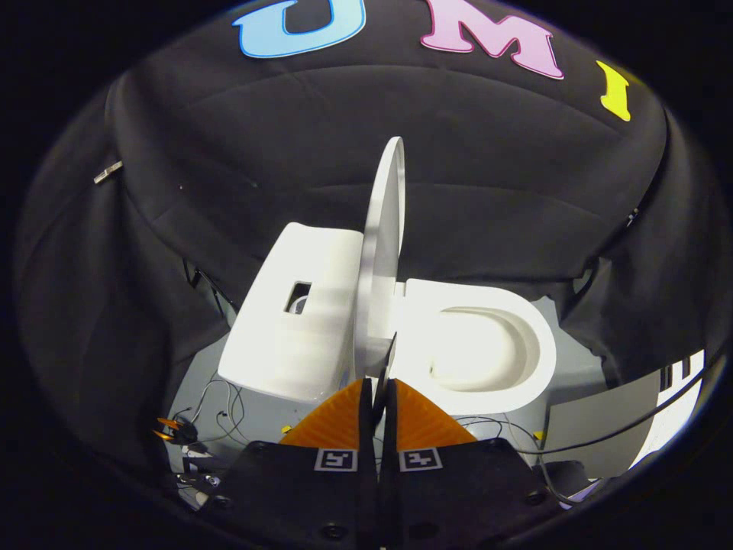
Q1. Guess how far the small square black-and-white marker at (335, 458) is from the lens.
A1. 6.1 centimeters

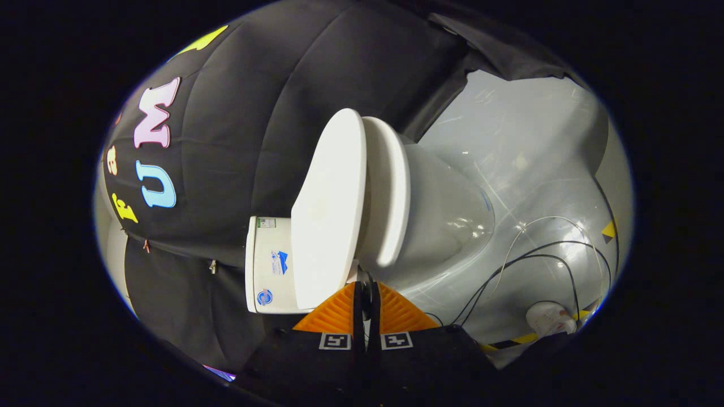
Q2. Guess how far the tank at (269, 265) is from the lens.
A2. 46.2 centimeters

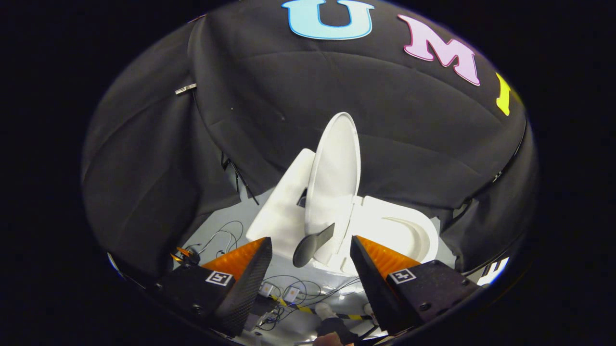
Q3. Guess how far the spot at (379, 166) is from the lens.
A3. 74.8 centimeters

